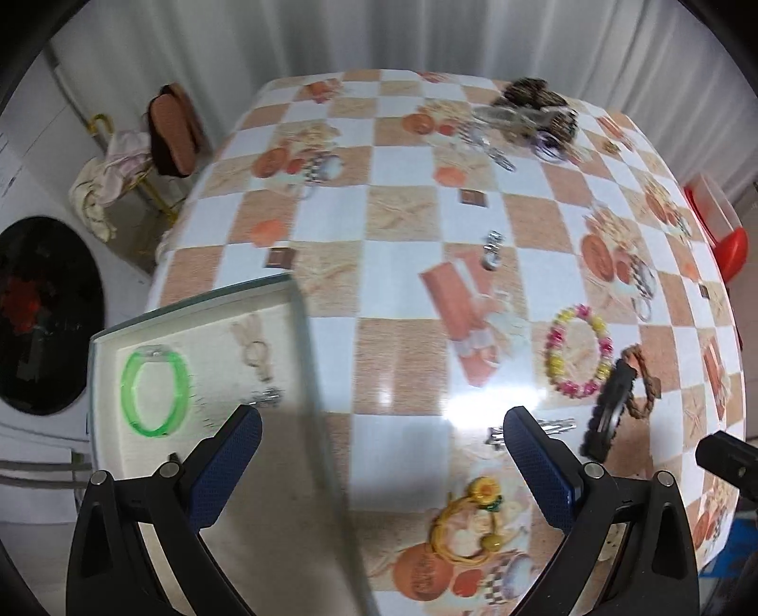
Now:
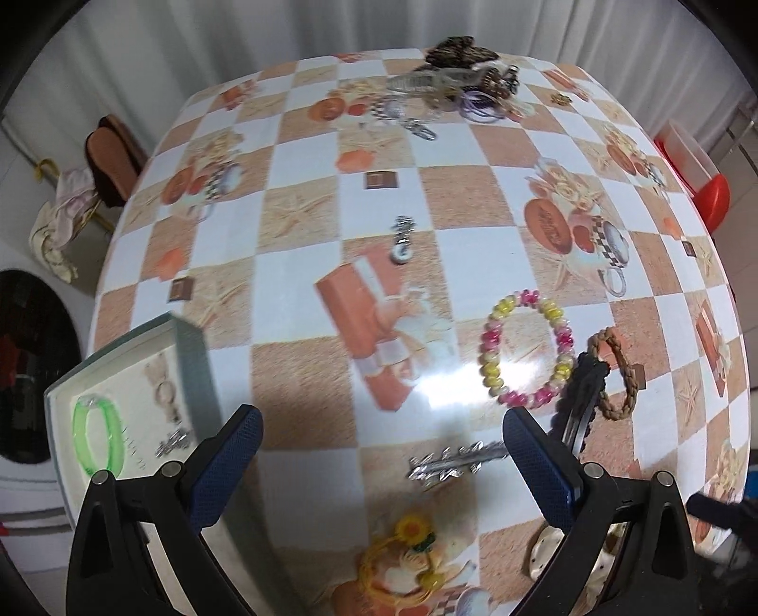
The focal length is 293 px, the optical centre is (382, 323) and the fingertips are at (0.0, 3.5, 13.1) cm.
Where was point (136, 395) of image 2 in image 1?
[215, 352]
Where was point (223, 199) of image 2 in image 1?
[325, 185]
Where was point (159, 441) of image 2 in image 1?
[239, 400]
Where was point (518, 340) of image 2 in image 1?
[572, 343]
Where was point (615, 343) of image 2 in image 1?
[640, 357]
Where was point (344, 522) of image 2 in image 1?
[427, 483]
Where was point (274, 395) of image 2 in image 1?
[376, 365]
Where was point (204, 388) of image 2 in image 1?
[309, 350]
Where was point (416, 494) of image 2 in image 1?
[490, 459]
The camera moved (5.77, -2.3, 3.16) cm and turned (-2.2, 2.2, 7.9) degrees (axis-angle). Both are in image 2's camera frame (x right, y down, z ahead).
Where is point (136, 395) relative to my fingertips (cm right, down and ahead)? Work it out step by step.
Match in image 1: (215, 352)
Lens distortion: too large to triangulate
Depth by eye ≈ 15.8 cm
Right of the camera ≈ -18.6 cm
Down from the camera ≈ 5.5 cm
From the fingertips = (right, down, depth) − fingertips = (-18.6, 5.5, 15.8) − (0.0, 3.5, 13.1) = (-18.6, 2.0, 2.7) cm
Would closing now pinch that exact spot? no
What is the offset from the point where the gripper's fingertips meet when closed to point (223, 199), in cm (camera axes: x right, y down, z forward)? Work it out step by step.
Match in image 1: (325, 185)
Lens distortion: too large to triangulate
Depth by eye ≈ 21.4 cm
Right of the camera ≈ -14.0 cm
Down from the camera ≈ -10.9 cm
From the fingertips = (right, down, depth) − fingertips = (-14.0, -10.9, 21.4) − (0.0, 3.5, 13.1) = (-14.0, -14.4, 8.3) cm
Would closing now pinch that exact spot? no
